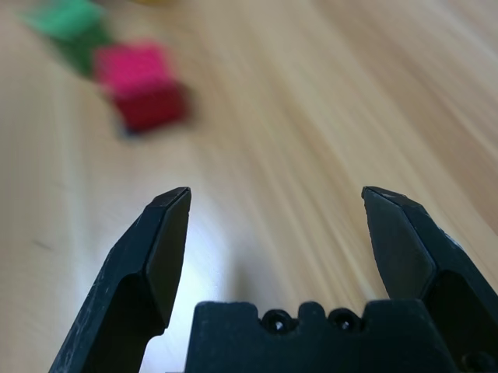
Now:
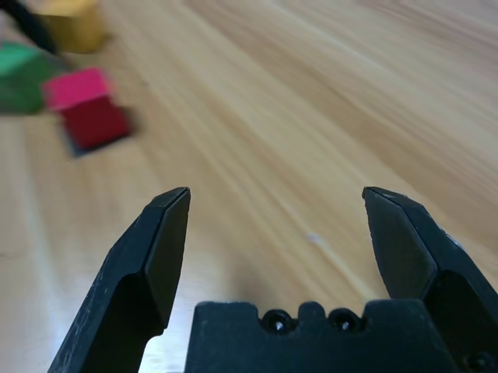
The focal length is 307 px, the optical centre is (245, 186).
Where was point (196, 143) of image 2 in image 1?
[252, 142]
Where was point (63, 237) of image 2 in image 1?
[103, 232]
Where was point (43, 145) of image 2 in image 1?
[94, 119]
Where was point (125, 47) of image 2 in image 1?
[190, 2]
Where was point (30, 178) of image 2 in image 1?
[78, 156]
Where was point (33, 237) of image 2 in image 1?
[76, 226]
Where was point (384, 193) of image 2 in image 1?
on the gripper
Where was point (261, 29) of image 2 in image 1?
out of view
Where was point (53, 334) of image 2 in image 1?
hidden
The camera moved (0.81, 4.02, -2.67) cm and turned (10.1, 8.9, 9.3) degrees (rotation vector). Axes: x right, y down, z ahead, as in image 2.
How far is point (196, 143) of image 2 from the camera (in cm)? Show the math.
Match in image 1: (252, 142)
Lens distortion: small
Without the rotation = (252, 142) rotated by (-10.1, -8.9, -9.3) degrees = (201, 199)
Parallax in y = 199 - 143 = 56 px
Pixels from centre = 199 - 186 = 13 px
Depth = (focal length × move down - pixels from centre × move ahead) / parallax = (307 × 4.02 - 13 × (-2.67)) / 56 = (1234.14 - (-34.71)) / 56 = 1268.85 / 56 = 22.7 cm
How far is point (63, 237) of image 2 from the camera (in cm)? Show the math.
Match in image 1: (103, 232)
Lens distortion: small
Without the rotation = (103, 232) rotated by (-10.1, -8.9, -9.3) degrees = (46, 327)
Parallax in y = 327 - 237 = 90 px
Pixels from centre = 327 - 186 = 141 px
Depth = (focal length × move down - pixels from centre × move ahead) / parallax = (307 × 4.02 - 141 × (-2.67)) / 90 = (1234.14 - (-376.47)) / 90 = 1610.61 / 90 = 17.9 cm
